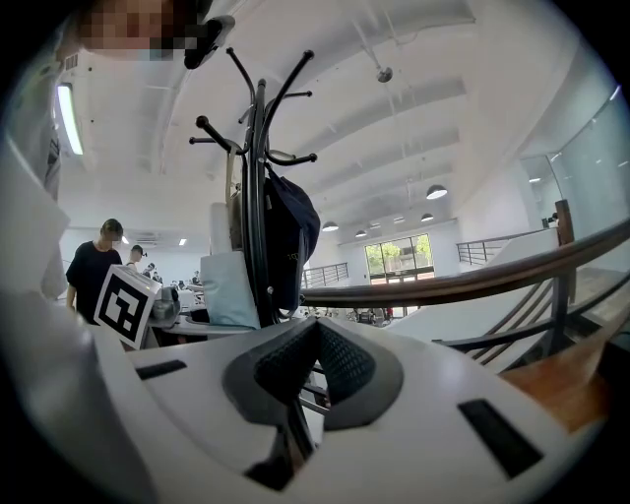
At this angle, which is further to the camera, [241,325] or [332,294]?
[332,294]

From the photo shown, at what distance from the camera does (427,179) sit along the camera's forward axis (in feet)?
12.602

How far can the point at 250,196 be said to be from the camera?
10.06 inches

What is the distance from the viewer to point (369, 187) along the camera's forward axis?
448.9 cm

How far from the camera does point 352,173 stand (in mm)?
3983

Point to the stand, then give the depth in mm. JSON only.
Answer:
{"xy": [258, 198], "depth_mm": 252}

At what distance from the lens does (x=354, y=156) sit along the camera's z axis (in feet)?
11.118

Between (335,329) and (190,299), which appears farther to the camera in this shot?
(190,299)

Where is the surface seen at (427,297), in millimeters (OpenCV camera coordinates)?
(326, 144, 369)

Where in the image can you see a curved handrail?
(472,281)

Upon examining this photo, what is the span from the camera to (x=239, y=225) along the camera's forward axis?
0.878ft

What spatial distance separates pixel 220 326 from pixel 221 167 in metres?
3.914

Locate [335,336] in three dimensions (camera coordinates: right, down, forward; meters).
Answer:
(0.011, 0.053, 0.083)

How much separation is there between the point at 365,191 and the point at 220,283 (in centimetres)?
522.9

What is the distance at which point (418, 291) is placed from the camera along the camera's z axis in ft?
1.258

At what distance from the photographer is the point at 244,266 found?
19.6cm

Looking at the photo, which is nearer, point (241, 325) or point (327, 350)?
point (327, 350)

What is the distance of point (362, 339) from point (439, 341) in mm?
2238

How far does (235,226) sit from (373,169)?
4.471 metres
